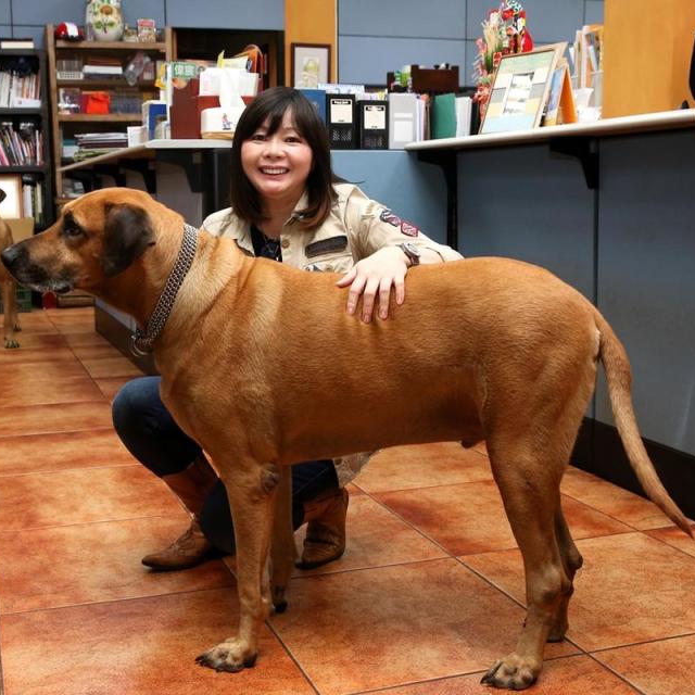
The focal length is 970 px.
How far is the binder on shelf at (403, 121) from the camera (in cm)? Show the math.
Edge pixels: (403, 93), (404, 148)
Actual span ≈ 23.2 cm
Span in pixels = √((404 − 403)² + (148 − 93)²) = 55 px
Distance from the camera = focal length × actual span ÷ span in pixels = 970 × 23.2 ÷ 55 = 409.2 cm
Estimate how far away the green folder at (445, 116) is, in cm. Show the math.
Edge pixels: (441, 94), (443, 138)
Actual span ≈ 18.7 cm
Span in pixels = √((443 − 441)² + (138 − 94)²) = 44 px
Distance from the camera = focal length × actual span ÷ span in pixels = 970 × 18.7 ÷ 44 = 412.2 cm
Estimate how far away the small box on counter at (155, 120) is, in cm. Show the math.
Edge pixels: (155, 100), (155, 139)
Actual span ≈ 18.4 cm
Span in pixels = 139 − 100 = 39 px
Distance from the camera = focal length × actual span ÷ span in pixels = 970 × 18.4 ÷ 39 = 457.6 cm
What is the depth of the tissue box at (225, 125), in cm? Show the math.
Edge pixels: (201, 112), (242, 112)
Actual span ≈ 16.4 cm
Span in pixels = 242 − 201 = 41 px
Distance from the camera = focal length × actual span ÷ span in pixels = 970 × 16.4 ÷ 41 = 388.0 cm
